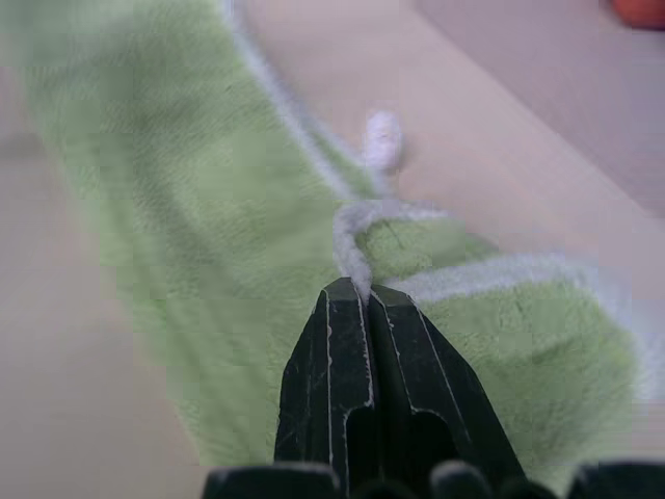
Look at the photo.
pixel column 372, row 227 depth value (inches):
5
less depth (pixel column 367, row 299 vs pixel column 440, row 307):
pixel column 367, row 299
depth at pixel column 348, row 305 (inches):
3
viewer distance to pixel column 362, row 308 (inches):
3
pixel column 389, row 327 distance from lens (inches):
3
